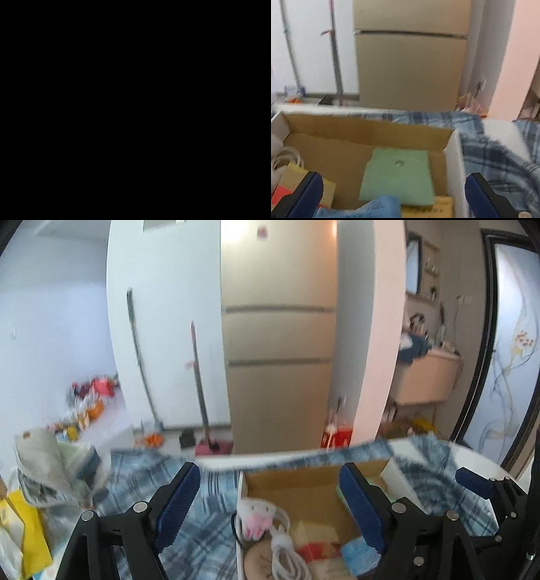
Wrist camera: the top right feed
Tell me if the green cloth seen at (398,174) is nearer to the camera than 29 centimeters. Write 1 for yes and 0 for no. 1
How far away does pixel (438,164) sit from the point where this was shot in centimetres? 24.3 centimeters
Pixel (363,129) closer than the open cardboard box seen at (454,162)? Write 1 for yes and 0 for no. 0
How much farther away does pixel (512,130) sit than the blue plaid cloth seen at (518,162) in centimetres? 11.8 centimeters
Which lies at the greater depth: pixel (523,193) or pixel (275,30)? pixel (275,30)
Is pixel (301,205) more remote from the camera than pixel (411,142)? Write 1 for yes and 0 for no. 0
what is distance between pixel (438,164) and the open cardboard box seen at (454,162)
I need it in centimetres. 3.4 centimeters
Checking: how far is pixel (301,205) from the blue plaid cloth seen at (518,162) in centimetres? 22.2 centimeters
